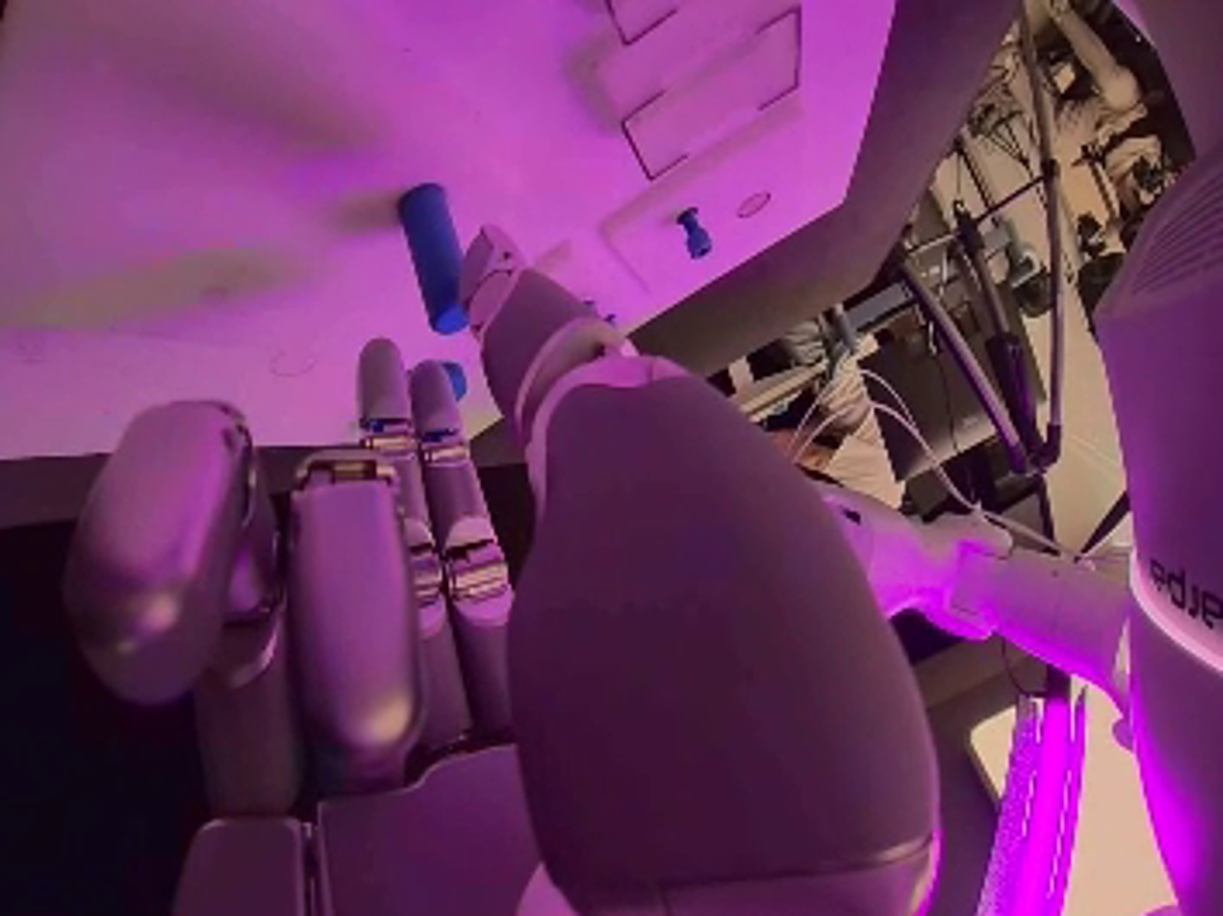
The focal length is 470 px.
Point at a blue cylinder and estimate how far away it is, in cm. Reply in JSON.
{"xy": [426, 212], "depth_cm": 13.9}
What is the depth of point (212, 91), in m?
0.083
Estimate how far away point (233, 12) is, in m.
0.071
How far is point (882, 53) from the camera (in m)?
0.163
